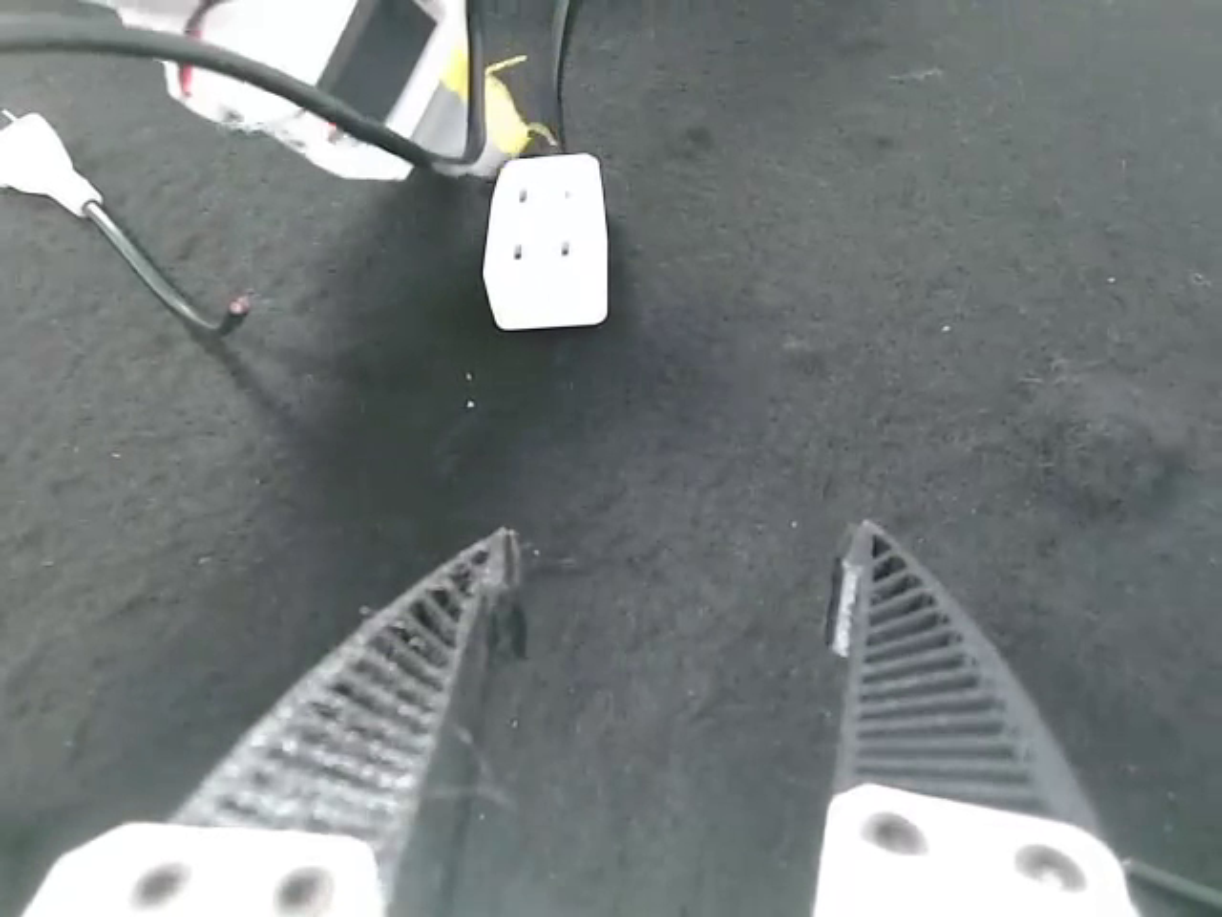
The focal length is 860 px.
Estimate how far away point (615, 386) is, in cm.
21.9
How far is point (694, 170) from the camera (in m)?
0.255
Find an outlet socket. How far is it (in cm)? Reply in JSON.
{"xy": [547, 241], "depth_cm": 21.9}
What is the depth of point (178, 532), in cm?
20.8
